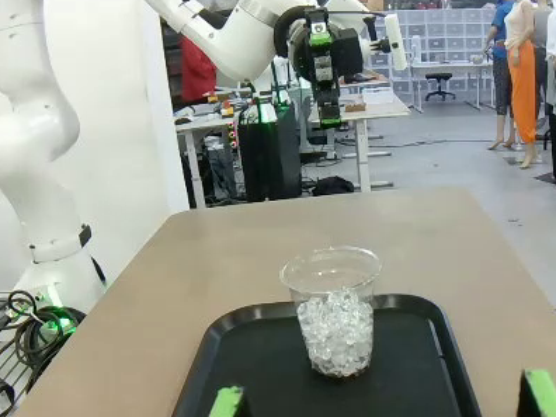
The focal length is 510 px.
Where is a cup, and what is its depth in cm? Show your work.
Location: (343, 344)
Edges: (319, 371), (333, 247)
Span in pixels = √((333 − 319)² + (371 − 247)²) = 125 px
True span ≈ 11.3 cm
Distance = focal length × true span ÷ span in pixels = 510 × 11.3 ÷ 125 = 46.1 cm
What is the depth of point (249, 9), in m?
0.71
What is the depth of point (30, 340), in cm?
73.5
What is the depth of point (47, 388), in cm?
47.6
